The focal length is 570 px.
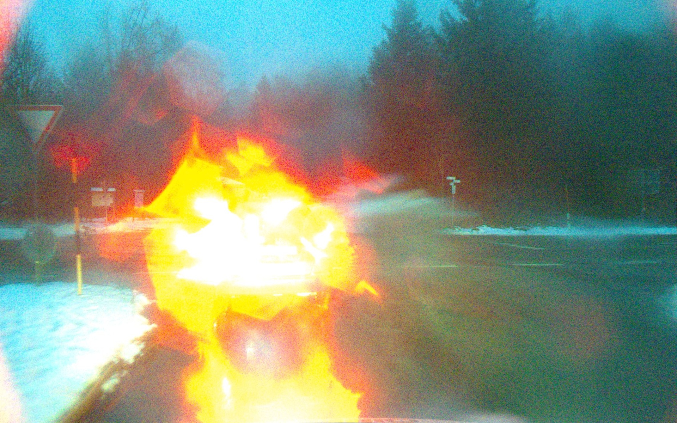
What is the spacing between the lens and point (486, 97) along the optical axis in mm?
42425

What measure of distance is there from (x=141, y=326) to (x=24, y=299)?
2.39m

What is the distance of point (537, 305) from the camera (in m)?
8.70

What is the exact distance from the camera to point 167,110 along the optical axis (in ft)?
137

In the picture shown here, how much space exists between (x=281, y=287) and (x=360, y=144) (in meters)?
41.3

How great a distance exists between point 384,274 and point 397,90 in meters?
33.6

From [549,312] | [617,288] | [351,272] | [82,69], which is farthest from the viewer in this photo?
[351,272]

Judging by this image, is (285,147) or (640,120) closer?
(285,147)

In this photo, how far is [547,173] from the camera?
44.6m

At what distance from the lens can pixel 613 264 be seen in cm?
1449

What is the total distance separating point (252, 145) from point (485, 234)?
69.0 ft

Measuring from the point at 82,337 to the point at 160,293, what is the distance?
4023 mm

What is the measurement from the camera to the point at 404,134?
142ft

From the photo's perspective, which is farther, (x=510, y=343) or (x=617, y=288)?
(x=617, y=288)

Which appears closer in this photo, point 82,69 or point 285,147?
point 285,147

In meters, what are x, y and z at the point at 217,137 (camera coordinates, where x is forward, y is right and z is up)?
(46.93, -10.40, 5.57)

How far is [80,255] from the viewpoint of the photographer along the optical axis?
26.8 ft

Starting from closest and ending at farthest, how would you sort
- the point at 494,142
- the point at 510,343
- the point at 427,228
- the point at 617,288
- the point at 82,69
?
1. the point at 510,343
2. the point at 82,69
3. the point at 617,288
4. the point at 427,228
5. the point at 494,142

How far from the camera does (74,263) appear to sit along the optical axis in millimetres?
7910

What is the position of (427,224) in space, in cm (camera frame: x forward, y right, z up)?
(3263, 479, -89)

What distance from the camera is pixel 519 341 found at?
646 cm

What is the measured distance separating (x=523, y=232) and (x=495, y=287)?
18397 mm

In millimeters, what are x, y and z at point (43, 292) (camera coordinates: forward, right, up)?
(8391, -4433, -1190)
